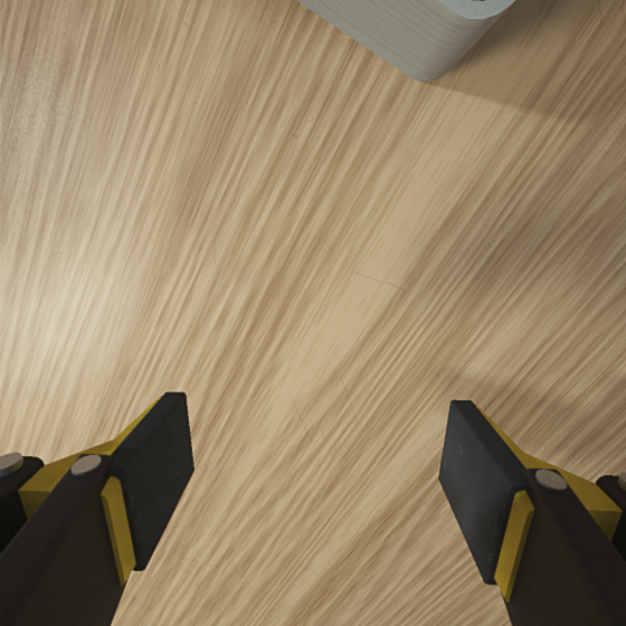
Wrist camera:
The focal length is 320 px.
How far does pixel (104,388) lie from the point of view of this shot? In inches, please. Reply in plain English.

Measured from the camera, pixel (104,388) is 7.2 inches away.

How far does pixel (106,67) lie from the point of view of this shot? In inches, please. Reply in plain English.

Measured from the camera, pixel (106,67) is 5.3 inches away.

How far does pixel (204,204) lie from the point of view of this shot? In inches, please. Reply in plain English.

Measured from the camera, pixel (204,204) is 5.9 inches away.

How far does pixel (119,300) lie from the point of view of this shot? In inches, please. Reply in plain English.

Measured from the camera, pixel (119,300) is 6.5 inches away.

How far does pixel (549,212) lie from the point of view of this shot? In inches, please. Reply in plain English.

Measured from the camera, pixel (549,212) is 5.8 inches away.

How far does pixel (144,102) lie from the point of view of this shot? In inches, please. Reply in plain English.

Measured from the camera, pixel (144,102) is 5.4 inches away.

